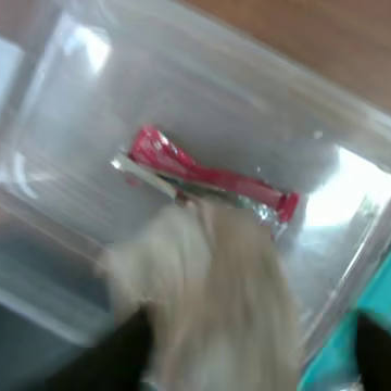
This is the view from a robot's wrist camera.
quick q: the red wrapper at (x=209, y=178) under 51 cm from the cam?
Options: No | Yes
Yes
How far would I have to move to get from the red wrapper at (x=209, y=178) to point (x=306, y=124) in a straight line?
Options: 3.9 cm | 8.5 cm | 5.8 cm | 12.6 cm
8.5 cm
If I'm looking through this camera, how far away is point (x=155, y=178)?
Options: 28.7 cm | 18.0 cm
28.7 cm
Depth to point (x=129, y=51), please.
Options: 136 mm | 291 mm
291 mm
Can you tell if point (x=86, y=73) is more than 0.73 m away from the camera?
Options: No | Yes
No
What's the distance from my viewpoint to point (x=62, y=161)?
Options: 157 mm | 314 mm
314 mm
